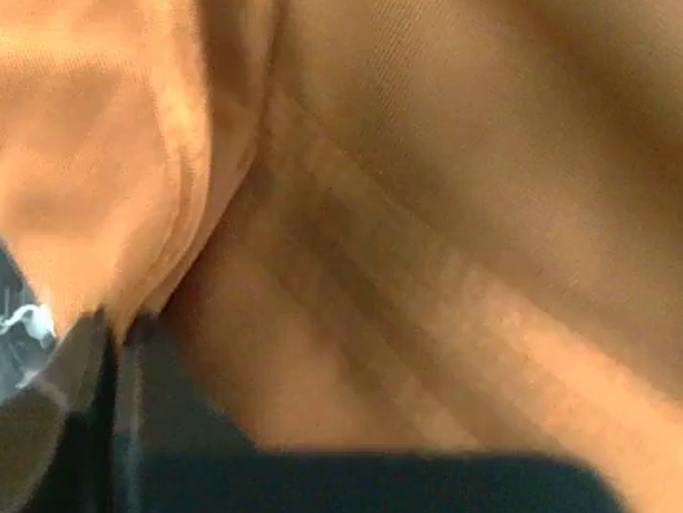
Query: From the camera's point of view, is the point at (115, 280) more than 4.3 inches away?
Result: yes
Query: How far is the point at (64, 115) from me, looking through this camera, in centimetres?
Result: Roughly 15.3 centimetres.
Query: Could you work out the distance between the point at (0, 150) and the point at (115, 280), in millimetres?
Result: Estimated: 38 millimetres.
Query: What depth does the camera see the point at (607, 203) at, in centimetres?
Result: It's 13.2 centimetres away.
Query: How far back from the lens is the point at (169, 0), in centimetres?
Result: Approximately 13.3 centimetres.
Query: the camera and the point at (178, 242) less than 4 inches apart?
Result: no
